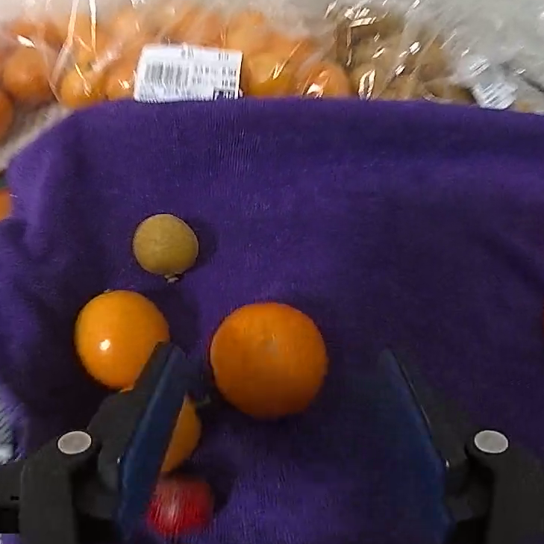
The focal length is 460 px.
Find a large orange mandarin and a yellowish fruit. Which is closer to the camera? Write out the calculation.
Large orange mandarin: pixel (266, 350), depth: about 14.7 cm
Yellowish fruit: pixel (163, 242), depth: about 17.5 cm
Comparison: 14.7 < 17.5
Closer to the camera: large orange mandarin
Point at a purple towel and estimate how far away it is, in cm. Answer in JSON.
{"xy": [411, 225], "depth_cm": 21.2}
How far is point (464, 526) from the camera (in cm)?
6.2
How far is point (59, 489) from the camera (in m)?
0.061
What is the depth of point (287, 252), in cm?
19.8
